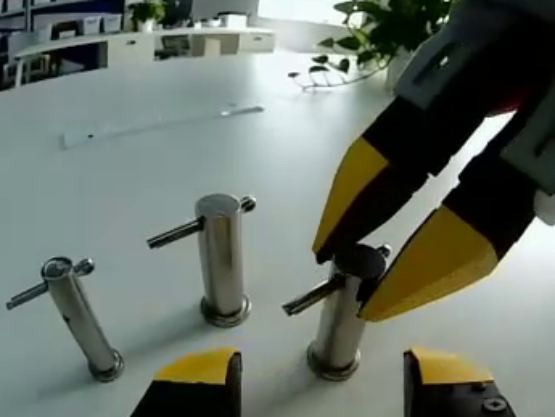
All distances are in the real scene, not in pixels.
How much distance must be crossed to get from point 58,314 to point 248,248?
0.13 metres

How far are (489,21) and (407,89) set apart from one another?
0.04m

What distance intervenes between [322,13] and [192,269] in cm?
370.5

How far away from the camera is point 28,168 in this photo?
0.30 metres

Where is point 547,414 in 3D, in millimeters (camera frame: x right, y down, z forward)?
(133, 108, 108)

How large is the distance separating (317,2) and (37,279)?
12.567 feet

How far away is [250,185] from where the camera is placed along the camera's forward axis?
292 mm

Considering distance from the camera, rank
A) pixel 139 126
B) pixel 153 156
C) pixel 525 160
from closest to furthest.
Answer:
pixel 525 160, pixel 153 156, pixel 139 126

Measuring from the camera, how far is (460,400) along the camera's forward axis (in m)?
0.07

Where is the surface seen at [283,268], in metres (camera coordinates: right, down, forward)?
(0.004, 0.036, 0.206)

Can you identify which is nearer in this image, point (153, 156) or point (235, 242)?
point (235, 242)

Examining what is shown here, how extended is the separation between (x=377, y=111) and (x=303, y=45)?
340.3cm

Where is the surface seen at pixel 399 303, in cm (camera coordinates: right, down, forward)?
(3.7, 3.0, 9.8)

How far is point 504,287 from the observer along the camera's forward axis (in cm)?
19.4

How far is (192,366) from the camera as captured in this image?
94 mm

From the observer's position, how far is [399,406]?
128mm

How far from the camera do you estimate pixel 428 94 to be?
0.353ft

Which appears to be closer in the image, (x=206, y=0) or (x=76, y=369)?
(x=76, y=369)

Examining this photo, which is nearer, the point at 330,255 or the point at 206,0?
the point at 330,255

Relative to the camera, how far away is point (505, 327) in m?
0.16

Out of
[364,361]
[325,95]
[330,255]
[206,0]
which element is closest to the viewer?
[330,255]

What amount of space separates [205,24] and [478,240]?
3.86m

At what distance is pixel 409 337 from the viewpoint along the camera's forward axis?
6.38 inches
